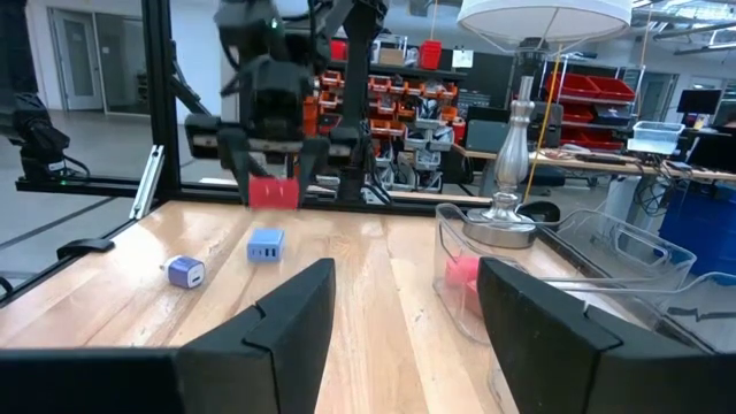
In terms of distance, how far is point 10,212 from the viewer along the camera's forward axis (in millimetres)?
2388

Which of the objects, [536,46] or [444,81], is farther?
[444,81]

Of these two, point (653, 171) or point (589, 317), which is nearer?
point (589, 317)

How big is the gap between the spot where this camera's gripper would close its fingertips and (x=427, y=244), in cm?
53.5

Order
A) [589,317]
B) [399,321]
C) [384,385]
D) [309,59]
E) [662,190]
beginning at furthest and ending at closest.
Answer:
[662,190] → [309,59] → [399,321] → [384,385] → [589,317]

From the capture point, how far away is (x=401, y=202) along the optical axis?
0.804m

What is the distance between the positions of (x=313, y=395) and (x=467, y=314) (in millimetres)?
377

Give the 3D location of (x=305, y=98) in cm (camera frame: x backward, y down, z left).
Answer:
(-38.3, -11.4, 6.7)

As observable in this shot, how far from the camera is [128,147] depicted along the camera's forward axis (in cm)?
365.3

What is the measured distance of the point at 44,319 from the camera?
1.191ft

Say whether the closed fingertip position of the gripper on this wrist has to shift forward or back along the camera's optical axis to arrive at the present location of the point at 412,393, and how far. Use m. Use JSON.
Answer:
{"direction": "forward", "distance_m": 0.210}

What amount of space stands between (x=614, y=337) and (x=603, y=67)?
15.113 feet

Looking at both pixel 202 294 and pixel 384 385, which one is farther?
pixel 202 294

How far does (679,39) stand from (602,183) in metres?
2.056

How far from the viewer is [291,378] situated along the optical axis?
0.068 meters

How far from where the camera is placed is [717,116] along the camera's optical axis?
3394mm

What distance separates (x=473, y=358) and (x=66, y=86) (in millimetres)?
6132

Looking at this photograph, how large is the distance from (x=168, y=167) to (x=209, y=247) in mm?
256

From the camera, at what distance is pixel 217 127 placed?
1.252 feet

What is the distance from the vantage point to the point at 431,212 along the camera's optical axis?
768 mm

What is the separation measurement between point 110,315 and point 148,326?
47mm

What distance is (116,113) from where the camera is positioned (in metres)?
5.079

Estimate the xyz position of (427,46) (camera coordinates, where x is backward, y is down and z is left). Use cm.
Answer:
(-221.2, -96.9, -34.2)

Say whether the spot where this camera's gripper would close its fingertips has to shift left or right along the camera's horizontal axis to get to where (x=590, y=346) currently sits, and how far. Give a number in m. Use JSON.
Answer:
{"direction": "right", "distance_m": 0.025}

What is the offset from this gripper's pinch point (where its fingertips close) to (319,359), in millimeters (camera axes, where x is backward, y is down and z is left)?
(22, 17, 22)

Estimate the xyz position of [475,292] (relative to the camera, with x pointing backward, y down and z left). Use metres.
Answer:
(-0.421, 0.095, -0.120)

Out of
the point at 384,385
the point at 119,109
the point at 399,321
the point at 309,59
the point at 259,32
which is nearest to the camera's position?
the point at 384,385
